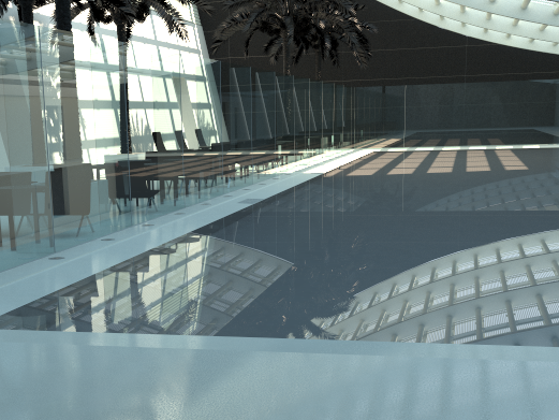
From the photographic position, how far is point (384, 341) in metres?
6.79

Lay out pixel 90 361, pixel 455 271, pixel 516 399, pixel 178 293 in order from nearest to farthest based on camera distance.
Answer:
pixel 516 399 < pixel 90 361 < pixel 178 293 < pixel 455 271

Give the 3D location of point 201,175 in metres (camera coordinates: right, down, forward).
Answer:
(-1.49, -0.63, 18.04)

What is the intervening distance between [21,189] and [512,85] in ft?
111

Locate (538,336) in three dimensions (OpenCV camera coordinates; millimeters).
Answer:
(1860, 920, 6869)

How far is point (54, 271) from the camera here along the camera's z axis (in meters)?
10.2

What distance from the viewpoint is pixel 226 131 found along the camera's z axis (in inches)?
789

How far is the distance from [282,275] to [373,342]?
3.07m

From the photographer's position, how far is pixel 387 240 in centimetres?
1236

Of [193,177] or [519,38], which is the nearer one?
[193,177]

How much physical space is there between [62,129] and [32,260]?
1.84 metres

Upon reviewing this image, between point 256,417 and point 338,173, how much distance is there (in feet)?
72.0

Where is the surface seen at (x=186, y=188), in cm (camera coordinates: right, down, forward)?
(-168, -38, 1704)

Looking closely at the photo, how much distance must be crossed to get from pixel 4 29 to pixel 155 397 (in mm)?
6281

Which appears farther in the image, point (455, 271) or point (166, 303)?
point (455, 271)

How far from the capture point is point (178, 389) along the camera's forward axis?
5.43m

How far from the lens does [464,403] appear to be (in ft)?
16.8

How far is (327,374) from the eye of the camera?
5736 millimetres

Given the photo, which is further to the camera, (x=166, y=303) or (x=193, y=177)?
(x=193, y=177)

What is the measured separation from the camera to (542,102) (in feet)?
136

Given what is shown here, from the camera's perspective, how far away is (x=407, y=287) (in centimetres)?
894

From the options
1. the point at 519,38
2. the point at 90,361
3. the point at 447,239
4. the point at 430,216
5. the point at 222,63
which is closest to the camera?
the point at 90,361

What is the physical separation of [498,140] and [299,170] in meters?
16.6
